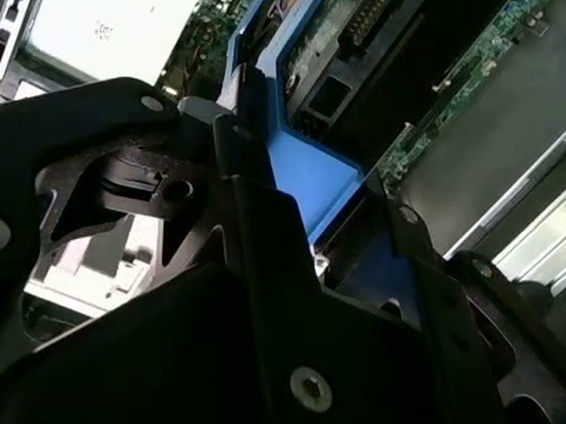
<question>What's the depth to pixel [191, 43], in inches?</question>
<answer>17in</answer>
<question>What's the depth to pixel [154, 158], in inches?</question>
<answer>4in</answer>
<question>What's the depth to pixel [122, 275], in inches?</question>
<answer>23in</answer>
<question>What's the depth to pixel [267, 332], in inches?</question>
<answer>3in</answer>
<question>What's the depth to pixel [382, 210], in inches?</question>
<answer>5in</answer>
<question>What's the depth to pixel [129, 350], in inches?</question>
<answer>3in</answer>
